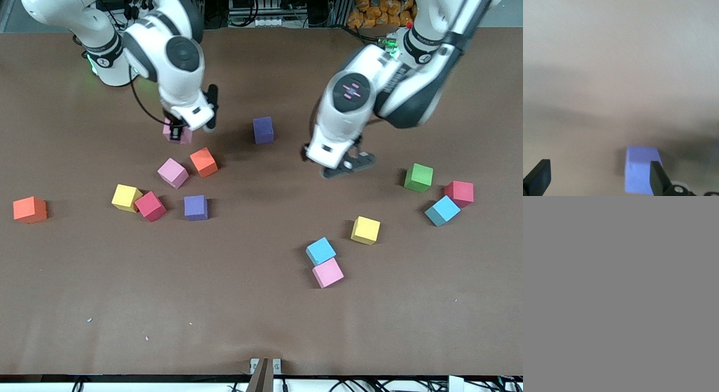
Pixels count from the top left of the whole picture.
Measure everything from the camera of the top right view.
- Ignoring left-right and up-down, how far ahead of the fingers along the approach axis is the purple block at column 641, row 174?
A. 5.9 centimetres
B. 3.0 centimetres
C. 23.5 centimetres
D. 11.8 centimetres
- D
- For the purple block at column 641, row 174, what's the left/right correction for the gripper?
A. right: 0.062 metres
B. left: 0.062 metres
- A
